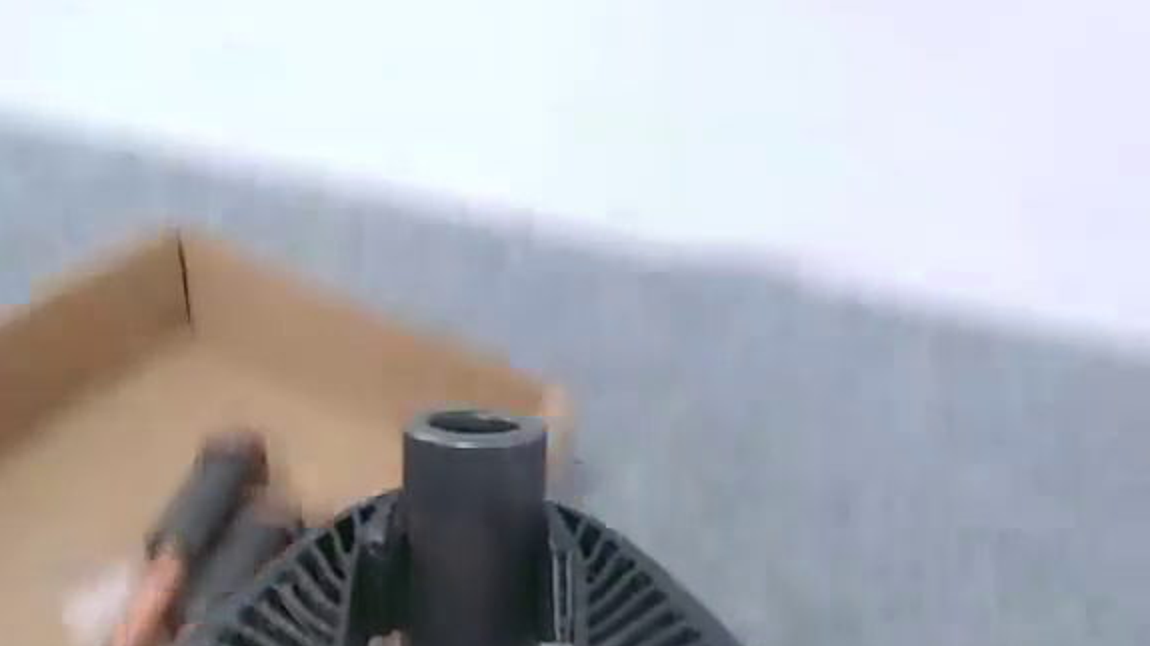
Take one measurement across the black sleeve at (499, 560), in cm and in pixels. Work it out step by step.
Actual size ≈ 1.9 cm
Endpoints: (409, 560), (549, 560)
Apparent size = 549 − 409 = 140 px
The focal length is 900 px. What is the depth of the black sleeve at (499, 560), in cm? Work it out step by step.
Depth = focal length × actual size / apparent size = 900 × 1.9 / 140 = 12.2 cm
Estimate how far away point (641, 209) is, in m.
0.462
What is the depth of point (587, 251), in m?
0.439
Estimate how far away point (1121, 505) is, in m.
0.339
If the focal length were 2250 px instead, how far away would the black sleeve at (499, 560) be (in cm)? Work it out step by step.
Depth = focal length × actual size / apparent size = 2250 × 1.9 / 140 = 30.5 cm
